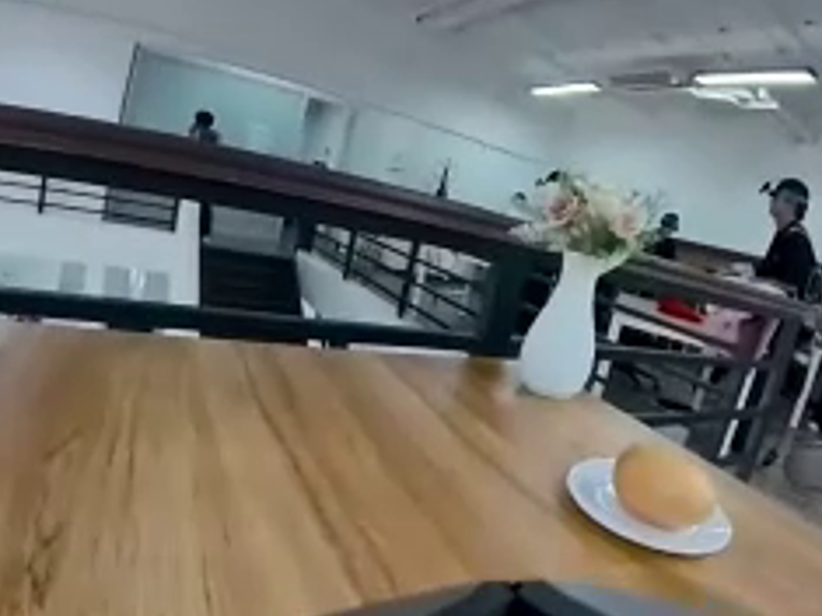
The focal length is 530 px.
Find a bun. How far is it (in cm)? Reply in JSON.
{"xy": [666, 491], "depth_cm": 40.7}
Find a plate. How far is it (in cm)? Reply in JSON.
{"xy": [589, 477], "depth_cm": 48.7}
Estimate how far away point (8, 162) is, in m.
0.496
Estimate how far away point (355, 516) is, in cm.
34.9
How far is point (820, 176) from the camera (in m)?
4.658
